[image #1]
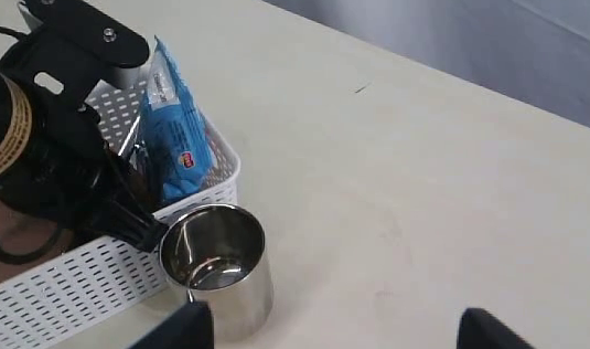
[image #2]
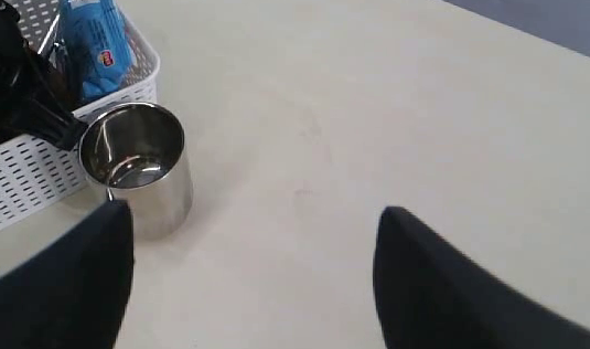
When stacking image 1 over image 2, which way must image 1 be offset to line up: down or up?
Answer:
Up.
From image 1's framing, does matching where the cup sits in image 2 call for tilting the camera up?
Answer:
No.
